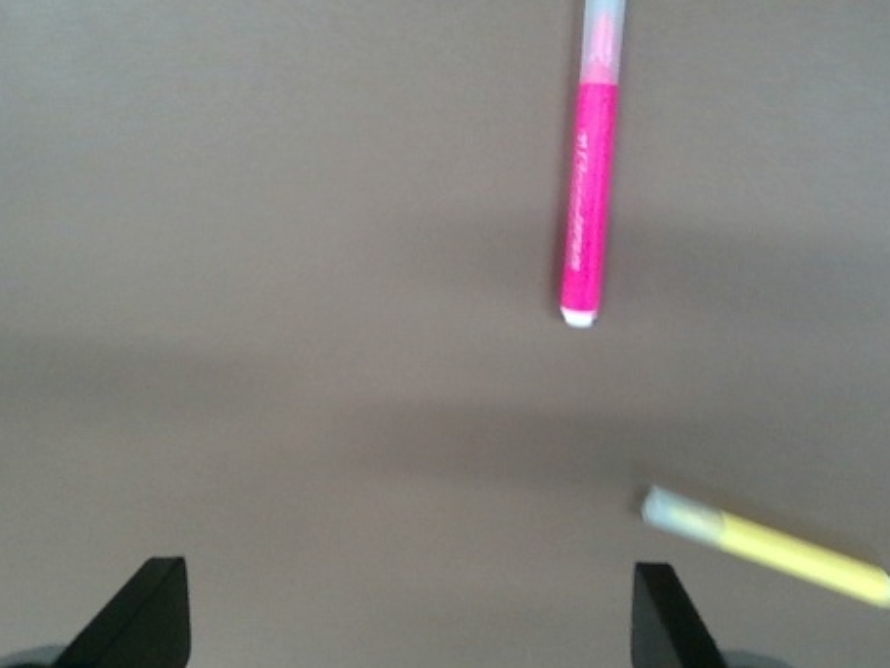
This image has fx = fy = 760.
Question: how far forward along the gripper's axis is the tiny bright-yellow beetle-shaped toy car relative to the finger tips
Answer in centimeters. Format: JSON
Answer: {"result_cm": null}

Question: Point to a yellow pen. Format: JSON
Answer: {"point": [773, 547]}

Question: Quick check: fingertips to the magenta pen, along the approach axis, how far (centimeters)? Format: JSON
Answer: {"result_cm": 15}

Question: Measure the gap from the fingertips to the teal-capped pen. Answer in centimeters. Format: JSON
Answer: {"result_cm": null}

